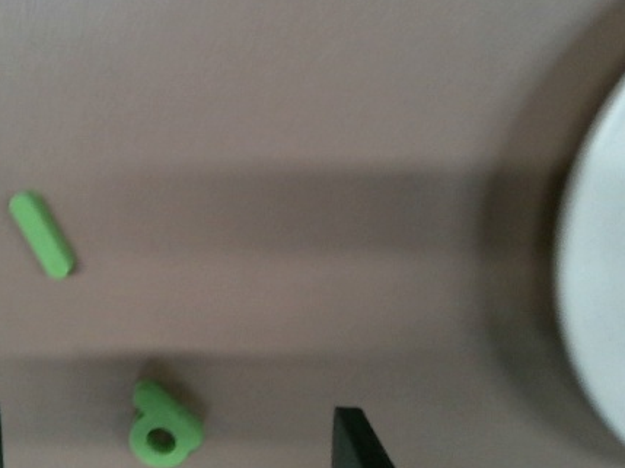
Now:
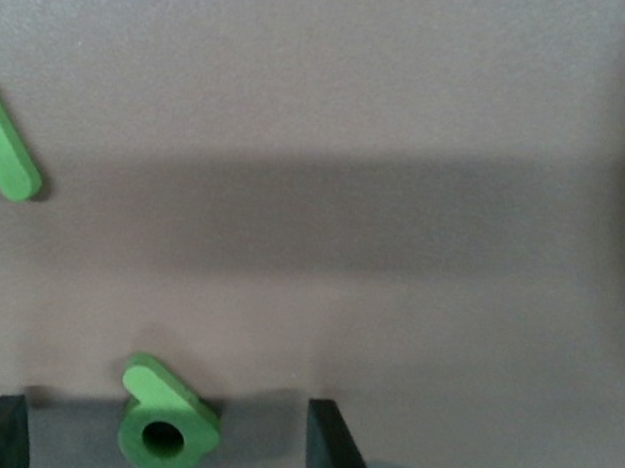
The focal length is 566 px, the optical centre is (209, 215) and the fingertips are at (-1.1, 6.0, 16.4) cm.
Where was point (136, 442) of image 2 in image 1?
[142, 443]
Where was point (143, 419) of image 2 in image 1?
[147, 426]
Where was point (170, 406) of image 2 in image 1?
[166, 416]
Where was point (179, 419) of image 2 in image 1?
[173, 425]
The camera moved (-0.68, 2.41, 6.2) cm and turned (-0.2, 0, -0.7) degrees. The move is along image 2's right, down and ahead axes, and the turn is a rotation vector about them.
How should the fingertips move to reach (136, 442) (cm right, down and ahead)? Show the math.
Same point in image 1: (142, 443)
Lens distortion: small
Corrected for the turn = (142, 443) rotated by (0.2, 0, 0.7) degrees = (139, 440)
Parallax in x = 139 − 136 = 3 px, too small to triangulate
Depth by eye ≈ 15.2 cm
Right of the camera = (x − centre x) × depth ÷ focal length = (136 − 209) × 15.2 ÷ 566 = -2.0 cm
Down from the camera = (y − centre y) × depth ÷ focal length = (442 − 215) × 15.2 ÷ 566 = 6.1 cm
From the fingertips = (right, down, depth) − fingertips = (-2.0, 6.1, 15.2) − (-1.1, 6.0, 16.4) = (-0.9, 0.1, -1.2) cm
Between the fingers? yes
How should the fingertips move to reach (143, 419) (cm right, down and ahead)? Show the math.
Same point in image 1: (147, 426)
Lens distortion: small
Corrected for the turn = (147, 426) rotated by (0.2, 0, 0.7) degrees = (145, 423)
Parallax in y = 423 − 419 = 4 px, too small to triangulate
Depth by eye ≈ 15.0 cm
Right of the camera = (x − centre x) × depth ÷ focal length = (143 − 209) × 15.0 ÷ 566 = -1.7 cm
Down from the camera = (y − centre y) × depth ÷ focal length = (419 − 215) × 15.0 ÷ 566 = 5.4 cm
From the fingertips = (right, down, depth) − fingertips = (-1.7, 5.4, 15.0) − (-1.1, 6.0, 16.4) = (-0.6, -0.6, -1.4) cm
Between the fingers? yes
